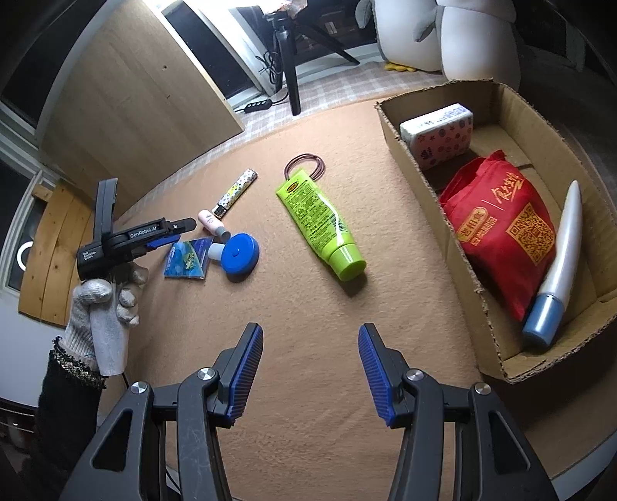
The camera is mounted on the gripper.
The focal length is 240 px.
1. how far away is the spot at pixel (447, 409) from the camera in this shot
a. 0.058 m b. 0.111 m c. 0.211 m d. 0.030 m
a
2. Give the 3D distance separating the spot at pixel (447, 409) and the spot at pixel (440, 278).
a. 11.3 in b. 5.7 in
b
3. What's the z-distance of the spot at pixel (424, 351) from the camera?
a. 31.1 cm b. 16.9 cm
b
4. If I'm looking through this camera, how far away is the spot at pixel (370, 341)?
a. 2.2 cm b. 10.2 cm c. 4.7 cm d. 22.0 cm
b
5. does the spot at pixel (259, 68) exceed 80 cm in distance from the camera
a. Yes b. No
b
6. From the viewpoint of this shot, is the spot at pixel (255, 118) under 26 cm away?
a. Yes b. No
b
